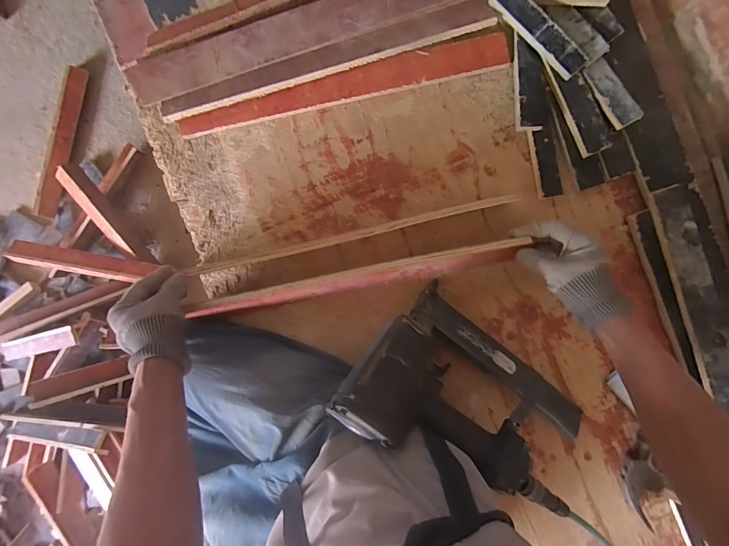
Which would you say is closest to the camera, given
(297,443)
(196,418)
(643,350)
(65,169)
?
(643,350)

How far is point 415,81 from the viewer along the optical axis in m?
0.513

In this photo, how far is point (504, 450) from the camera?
1.438 feet

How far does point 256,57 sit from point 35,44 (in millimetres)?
1237

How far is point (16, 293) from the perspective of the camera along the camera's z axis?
44.36 inches

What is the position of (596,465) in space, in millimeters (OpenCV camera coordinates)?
(368, 305, 541)

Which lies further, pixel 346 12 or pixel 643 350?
pixel 346 12

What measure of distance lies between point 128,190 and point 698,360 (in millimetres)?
1484

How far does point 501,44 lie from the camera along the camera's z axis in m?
0.502

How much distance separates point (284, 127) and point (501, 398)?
1.787 feet

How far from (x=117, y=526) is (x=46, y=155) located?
4.436 ft

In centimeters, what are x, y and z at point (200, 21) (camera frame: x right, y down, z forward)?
(-24.3, -37.2, 50.6)

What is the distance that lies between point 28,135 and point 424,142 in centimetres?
138.7

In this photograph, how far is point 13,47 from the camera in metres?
1.139

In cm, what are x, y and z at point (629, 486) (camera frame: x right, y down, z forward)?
(40.4, 32.7, 52.2)

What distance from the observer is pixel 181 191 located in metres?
0.544

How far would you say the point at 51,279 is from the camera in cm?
115.4

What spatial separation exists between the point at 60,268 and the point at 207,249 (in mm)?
946

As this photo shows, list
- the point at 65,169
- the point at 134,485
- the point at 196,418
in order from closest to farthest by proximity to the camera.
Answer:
the point at 134,485 < the point at 196,418 < the point at 65,169

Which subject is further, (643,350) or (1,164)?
(1,164)

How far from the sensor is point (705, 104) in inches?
20.17

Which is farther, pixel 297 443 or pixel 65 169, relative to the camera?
pixel 65 169

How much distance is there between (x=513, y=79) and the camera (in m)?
0.513
